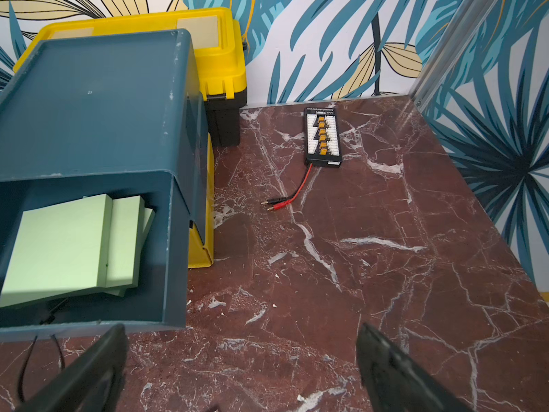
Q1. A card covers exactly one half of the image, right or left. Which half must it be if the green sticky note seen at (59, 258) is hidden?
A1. left

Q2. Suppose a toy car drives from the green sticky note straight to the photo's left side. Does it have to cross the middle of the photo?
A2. no

